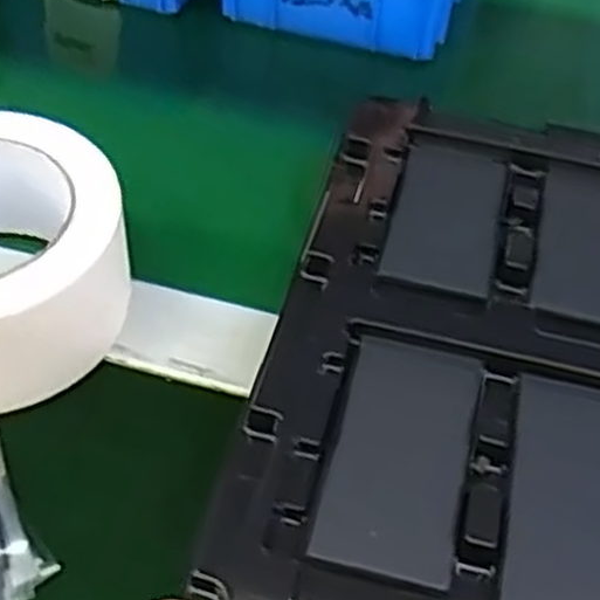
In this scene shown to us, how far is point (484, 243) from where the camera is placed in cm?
38.1

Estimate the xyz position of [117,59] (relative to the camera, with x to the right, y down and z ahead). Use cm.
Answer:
(-11.2, -14.8, 57.9)

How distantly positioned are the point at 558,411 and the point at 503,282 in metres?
0.065

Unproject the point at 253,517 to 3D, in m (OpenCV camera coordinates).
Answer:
(-0.014, 0.067, 0.292)

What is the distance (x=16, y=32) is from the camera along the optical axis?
0.584 metres

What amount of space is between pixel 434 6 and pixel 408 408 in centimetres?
25.9

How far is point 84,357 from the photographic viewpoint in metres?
0.360

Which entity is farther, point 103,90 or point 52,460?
point 103,90

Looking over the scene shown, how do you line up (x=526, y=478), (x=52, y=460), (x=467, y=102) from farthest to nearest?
1. (x=467, y=102)
2. (x=52, y=460)
3. (x=526, y=478)

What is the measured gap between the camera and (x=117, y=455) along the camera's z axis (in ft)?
1.145

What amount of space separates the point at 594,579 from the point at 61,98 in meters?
0.458

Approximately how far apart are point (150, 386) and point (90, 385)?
0.023m

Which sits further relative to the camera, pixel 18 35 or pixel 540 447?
pixel 18 35

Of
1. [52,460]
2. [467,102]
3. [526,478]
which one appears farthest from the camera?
[467,102]

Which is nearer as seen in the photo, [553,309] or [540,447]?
[540,447]

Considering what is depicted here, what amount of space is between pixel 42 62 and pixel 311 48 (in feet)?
0.574

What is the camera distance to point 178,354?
373 mm

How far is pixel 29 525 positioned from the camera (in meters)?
0.321

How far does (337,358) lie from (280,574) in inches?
3.28

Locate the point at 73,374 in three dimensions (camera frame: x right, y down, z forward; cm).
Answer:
(-8.6, 2.8, 35.9)

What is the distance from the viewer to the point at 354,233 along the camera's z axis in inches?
14.96

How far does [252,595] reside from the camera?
271 millimetres

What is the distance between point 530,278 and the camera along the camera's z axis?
369mm
